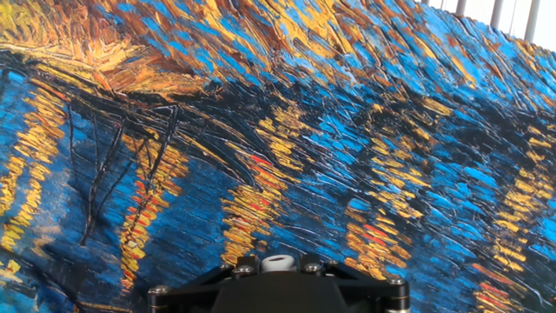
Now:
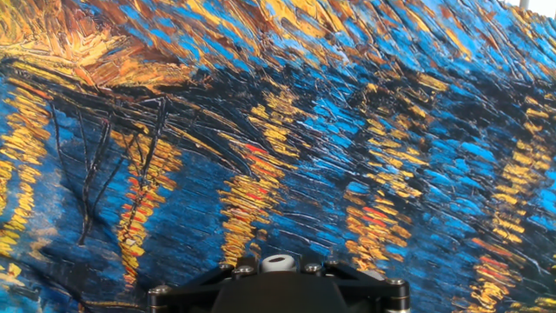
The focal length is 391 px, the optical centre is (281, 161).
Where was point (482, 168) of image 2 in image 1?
[484, 193]
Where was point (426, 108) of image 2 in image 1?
[430, 131]
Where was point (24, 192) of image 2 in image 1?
[33, 189]
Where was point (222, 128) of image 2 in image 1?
[230, 138]
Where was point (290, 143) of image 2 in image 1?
[295, 157]
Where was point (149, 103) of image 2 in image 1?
[162, 110]
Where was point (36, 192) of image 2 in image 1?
[44, 190]
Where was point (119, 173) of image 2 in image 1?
[127, 176]
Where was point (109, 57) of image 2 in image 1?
[128, 65]
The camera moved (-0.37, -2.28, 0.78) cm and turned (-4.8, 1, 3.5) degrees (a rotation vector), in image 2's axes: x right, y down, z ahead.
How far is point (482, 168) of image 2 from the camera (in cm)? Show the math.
In image 1: (484, 193)
Lens distortion: small
Corrected for the turn = (484, 193) rotated by (4.8, -1, -3.5) degrees = (476, 148)
Parallax in y = 148 - 168 = -20 px
Pixels from centre = 148 - 161 = -13 px
Depth = (focal length * move down - pixels from centre * move ahead) / parallax = (391 * (-2.28) - (-13) * 0.78) / (-20) = (-891.48 - (-10.14)) / (-20) = -881.34 / (-20) = 44.1 cm
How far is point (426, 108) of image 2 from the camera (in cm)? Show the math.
In image 1: (430, 131)
Lens distortion: small
Corrected for the turn = (430, 131) rotated by (4.8, -1, -3.5) degrees = (421, 89)
Parallax in y = 89 - 108 = -19 px
Pixels from centre = 89 - 161 = -72 px
Depth = (focal length * move down - pixels from centre * move ahead) / parallax = (391 * (-2.28) - (-72) * 0.78) / (-19) = (-891.48 - (-56.16)) / (-19) = -835.32 / (-19) = 44.0 cm
